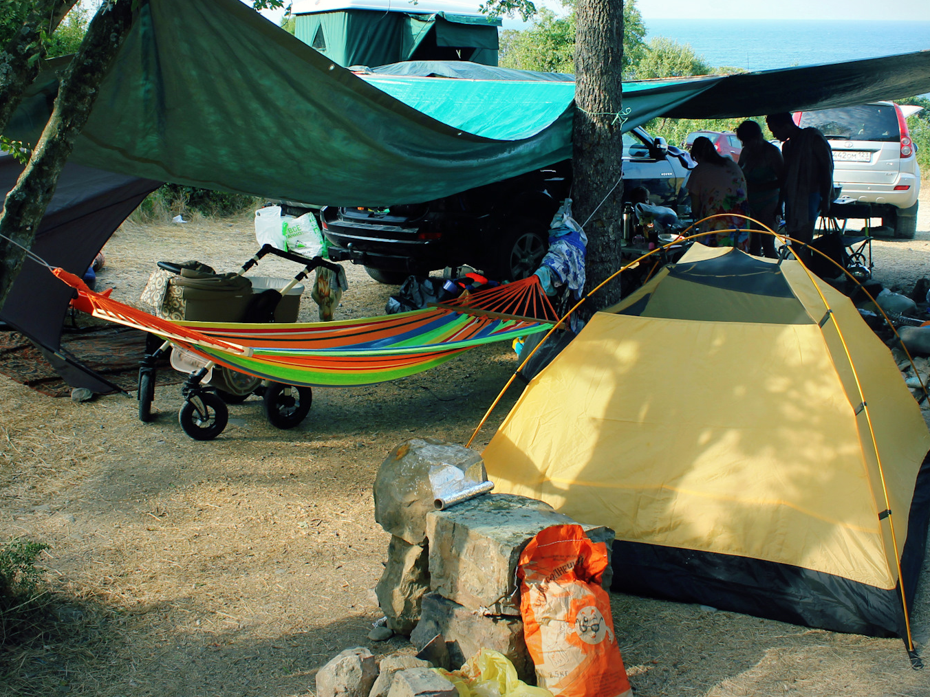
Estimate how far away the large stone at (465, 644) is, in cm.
263.1
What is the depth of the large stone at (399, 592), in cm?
285.5
